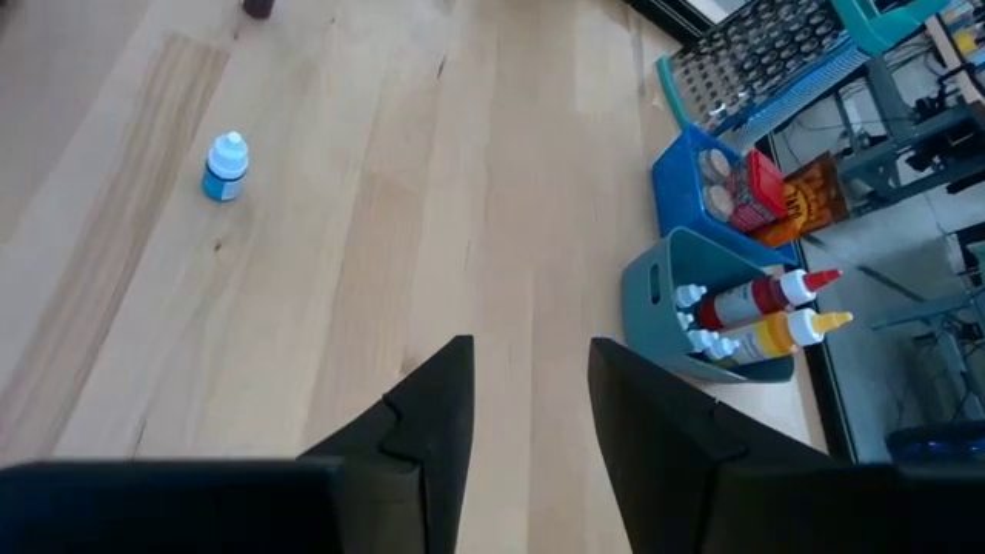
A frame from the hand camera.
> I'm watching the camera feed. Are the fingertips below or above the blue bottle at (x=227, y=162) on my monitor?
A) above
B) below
B
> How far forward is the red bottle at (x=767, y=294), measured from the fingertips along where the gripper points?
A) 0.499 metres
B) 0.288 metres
B
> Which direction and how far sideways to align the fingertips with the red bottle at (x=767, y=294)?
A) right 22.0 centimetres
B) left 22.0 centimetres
A
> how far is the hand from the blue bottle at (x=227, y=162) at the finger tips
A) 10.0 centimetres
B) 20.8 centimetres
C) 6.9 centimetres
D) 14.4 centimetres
B
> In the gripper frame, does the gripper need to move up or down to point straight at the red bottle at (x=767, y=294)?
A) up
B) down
B
